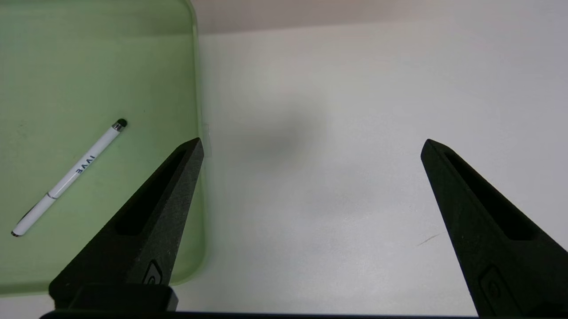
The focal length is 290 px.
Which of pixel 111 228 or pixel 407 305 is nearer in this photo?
pixel 111 228

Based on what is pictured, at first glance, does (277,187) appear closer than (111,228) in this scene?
No

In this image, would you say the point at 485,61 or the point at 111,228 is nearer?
the point at 111,228

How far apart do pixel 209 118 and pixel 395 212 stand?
0.635 feet

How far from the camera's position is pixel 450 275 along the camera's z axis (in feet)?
0.86

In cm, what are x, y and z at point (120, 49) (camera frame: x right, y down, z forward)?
(-15.6, -10.6, 27.0)

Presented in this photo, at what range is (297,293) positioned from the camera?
261 mm

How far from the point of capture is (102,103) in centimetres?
26.7

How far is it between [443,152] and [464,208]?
0.080ft

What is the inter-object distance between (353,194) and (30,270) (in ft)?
0.99

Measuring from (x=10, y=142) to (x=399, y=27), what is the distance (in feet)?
1.25

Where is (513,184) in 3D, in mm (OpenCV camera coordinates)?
(213, 22, 268)

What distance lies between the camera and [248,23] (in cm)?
27.4

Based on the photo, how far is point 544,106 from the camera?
0.27 metres

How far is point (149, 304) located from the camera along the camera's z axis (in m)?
0.05

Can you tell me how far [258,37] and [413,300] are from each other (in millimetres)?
285

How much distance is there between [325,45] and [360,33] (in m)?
0.04

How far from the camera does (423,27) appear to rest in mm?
275

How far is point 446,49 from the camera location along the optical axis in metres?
0.27

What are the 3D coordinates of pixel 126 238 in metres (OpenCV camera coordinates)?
(-0.038, 0.018, 0.068)

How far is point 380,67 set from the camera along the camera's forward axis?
0.27 m
